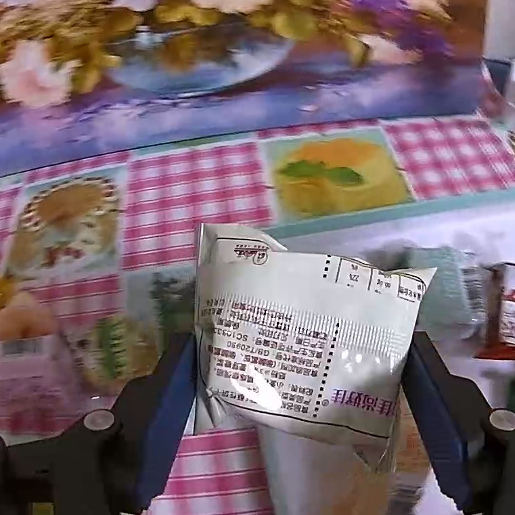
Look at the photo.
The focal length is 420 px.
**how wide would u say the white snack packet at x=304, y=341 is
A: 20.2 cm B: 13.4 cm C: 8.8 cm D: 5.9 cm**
D

